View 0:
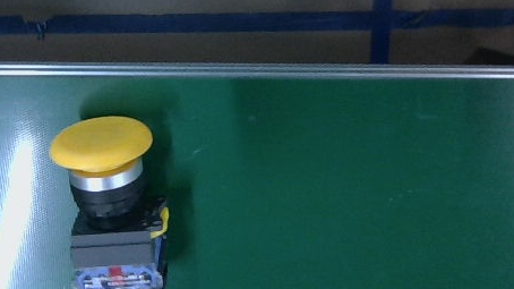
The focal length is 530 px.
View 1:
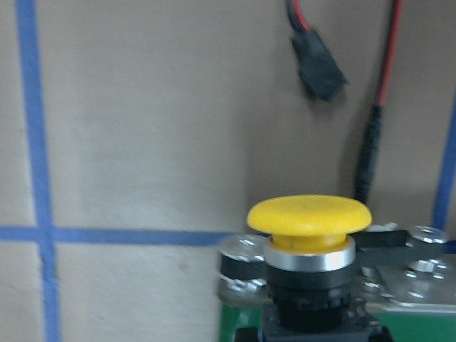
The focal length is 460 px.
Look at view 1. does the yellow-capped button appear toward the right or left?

right

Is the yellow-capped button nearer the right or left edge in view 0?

left

